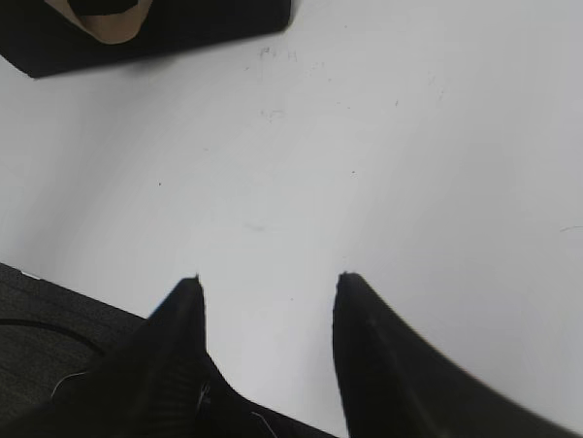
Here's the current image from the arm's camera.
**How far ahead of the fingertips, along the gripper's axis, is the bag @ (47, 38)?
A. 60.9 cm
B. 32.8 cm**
B

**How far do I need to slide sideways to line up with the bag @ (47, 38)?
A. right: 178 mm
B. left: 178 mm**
B

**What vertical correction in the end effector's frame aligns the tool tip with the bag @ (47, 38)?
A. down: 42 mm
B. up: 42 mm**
B

